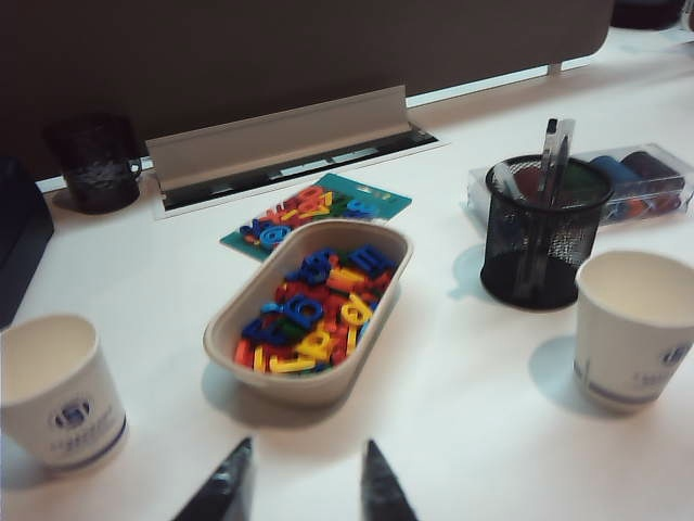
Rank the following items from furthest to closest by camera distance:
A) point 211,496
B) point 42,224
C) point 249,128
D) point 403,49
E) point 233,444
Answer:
point 403,49, point 249,128, point 42,224, point 233,444, point 211,496

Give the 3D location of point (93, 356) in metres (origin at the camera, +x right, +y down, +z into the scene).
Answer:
(-0.148, 0.054, 0.280)

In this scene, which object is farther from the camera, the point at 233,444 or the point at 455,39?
the point at 455,39

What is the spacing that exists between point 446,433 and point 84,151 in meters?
0.493

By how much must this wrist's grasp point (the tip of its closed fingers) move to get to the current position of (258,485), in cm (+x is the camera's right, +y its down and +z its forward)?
(-4.9, 9.6, 20.2)

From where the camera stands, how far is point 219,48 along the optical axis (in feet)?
2.048

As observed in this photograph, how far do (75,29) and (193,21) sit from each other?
0.130 metres

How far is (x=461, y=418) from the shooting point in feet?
1.057

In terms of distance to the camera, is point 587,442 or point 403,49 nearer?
point 587,442

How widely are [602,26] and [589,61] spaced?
7.7 centimetres

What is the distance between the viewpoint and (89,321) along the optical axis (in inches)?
11.73

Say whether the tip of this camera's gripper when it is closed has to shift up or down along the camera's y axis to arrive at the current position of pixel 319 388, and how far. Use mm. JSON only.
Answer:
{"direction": "down", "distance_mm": 41}

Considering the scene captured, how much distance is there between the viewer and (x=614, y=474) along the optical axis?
0.931ft

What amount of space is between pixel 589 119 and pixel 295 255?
508 millimetres

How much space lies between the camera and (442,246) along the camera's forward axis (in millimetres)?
480

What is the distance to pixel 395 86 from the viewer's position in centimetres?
75.3

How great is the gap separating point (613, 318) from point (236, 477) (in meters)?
0.248

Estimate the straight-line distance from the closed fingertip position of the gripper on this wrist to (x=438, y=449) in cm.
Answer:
23.2

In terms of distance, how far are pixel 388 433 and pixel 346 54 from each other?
0.553 m

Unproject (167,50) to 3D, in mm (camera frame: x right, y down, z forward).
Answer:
(-230, -257, 602)

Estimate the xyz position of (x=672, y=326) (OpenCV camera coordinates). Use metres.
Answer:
(0.165, 0.033, 0.257)

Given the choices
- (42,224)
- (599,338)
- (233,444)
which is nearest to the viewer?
(599,338)

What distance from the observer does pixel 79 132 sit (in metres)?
0.547

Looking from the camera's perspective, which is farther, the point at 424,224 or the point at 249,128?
the point at 249,128

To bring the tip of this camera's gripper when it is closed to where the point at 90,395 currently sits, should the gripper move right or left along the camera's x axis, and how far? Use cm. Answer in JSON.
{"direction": "left", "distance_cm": 14.3}

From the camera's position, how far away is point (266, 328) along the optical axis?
36.6cm

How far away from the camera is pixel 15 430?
0.884 ft
